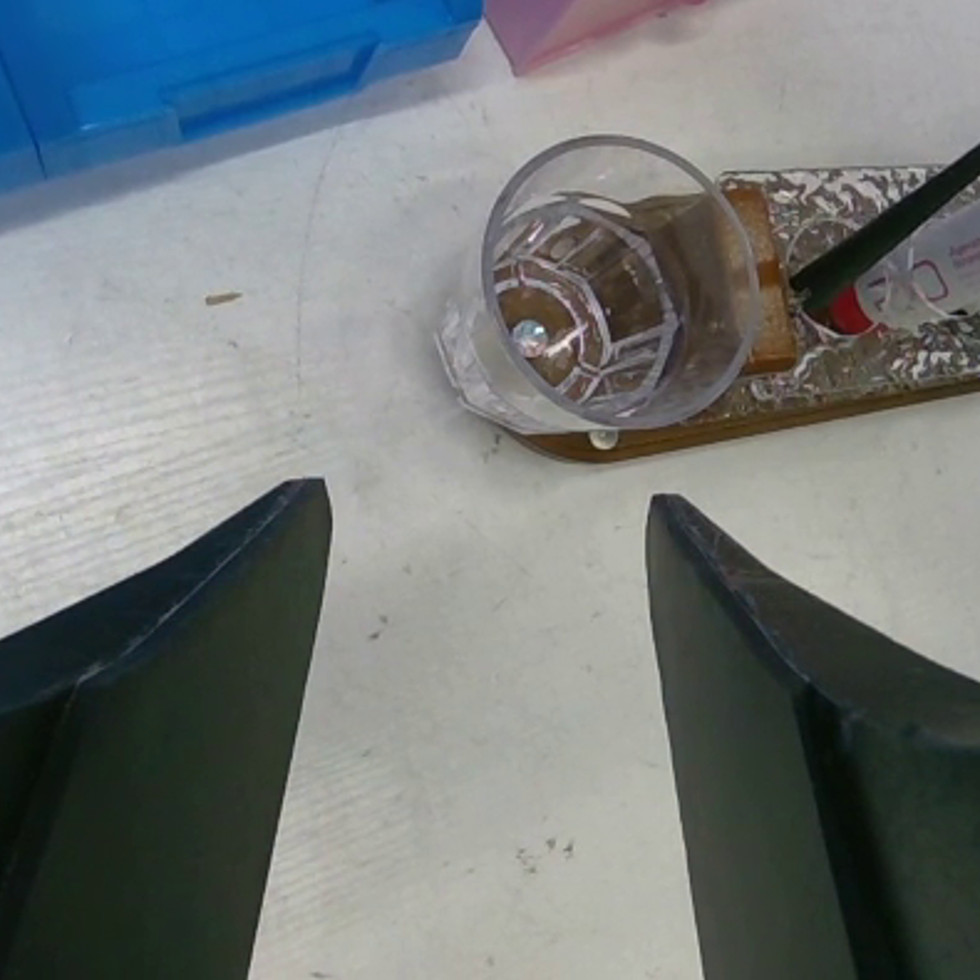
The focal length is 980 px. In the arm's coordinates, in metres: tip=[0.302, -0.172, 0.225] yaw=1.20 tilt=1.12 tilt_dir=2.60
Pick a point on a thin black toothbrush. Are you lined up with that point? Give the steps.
Thin black toothbrush: pixel (832, 274)
Spot straight below the gripper: (304, 560)
Error right in the image ≈ 0.147 m
Error up in the image ≈ 0.089 m
Image right, in the arm's axes = (cos(yaw), sin(yaw)) = (cos(1.20), sin(1.20)) = (0.362, 0.932)
Image up, in the arm's axes = (-sin(yaw), cos(yaw)) = (-0.932, 0.362)
Move = error right × image right + error up × image up = 0.147 × (0.362, 0.932) + 0.089 × (-0.932, 0.362) = (-0.030, 0.169) m
Goal = tip + move = (0.302, -0.172) + (-0.030, 0.169) = (0.272, -0.003) m
Distance to move = √((-0.030)² + 0.169²) = 0.172 m
Lined up (within 0.02 m)? 0.172 ≥ 0.02, so no
